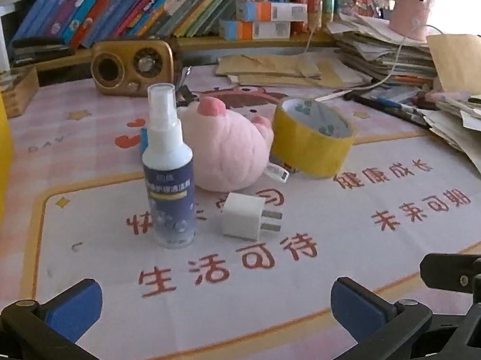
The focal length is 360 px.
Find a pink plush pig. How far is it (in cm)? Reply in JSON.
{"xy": [226, 148], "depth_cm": 26.7}
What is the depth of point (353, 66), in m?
0.658
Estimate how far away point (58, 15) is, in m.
0.593
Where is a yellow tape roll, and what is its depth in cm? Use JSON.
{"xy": [311, 137], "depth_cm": 31.1}
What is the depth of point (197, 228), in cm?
27.8
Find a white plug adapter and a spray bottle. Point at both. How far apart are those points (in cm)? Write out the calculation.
White plug adapter: pixel (250, 215), depth ≈ 25.6 cm
Spray bottle: pixel (168, 172), depth ≈ 22.1 cm
Gap across the image ≈ 6.2 cm
Depth gap = 25.6 - 22.1 = 3.5 cm
Straight-line distance = sqrt(gap across the image^2 + depth gap^2) = sqrt(6.2^2 + 3.5^2) = 7.1 cm
